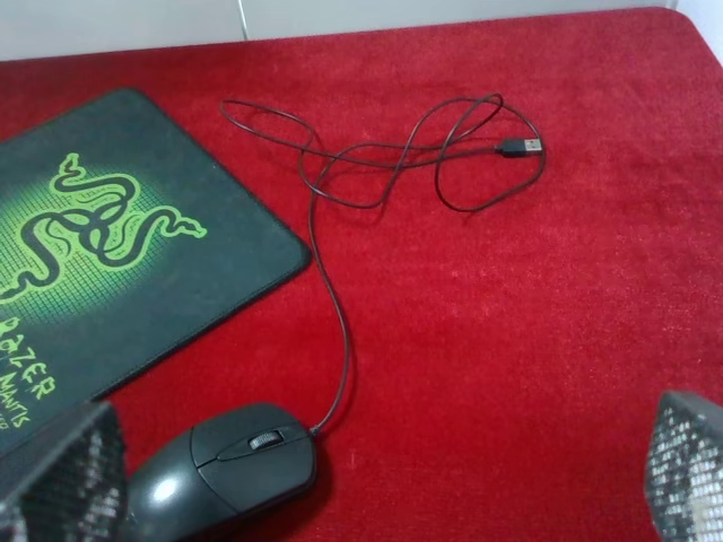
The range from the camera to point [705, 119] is 0.541 m.
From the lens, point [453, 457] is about 0.374 m away.
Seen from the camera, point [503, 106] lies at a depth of 0.565 m.
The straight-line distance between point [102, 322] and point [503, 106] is 0.353 m.
